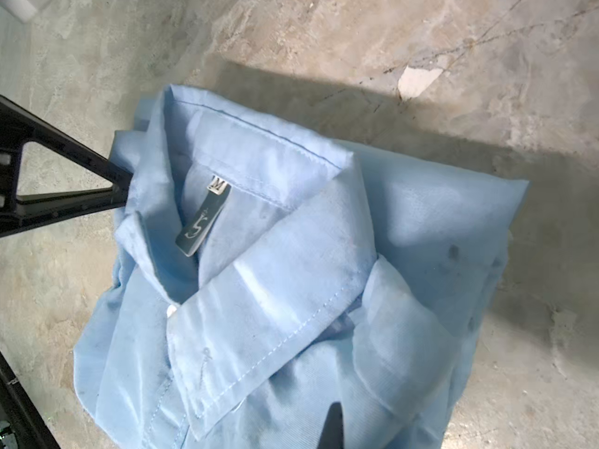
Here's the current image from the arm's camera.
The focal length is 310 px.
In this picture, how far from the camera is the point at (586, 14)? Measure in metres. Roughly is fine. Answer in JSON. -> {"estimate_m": 0.11}
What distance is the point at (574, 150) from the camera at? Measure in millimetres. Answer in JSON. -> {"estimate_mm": 109}
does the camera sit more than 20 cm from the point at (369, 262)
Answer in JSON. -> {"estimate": false}
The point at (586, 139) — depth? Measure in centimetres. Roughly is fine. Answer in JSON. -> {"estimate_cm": 11}
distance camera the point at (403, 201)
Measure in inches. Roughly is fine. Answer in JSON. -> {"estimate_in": 5}
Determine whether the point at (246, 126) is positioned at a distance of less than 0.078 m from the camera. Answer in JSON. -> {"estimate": false}
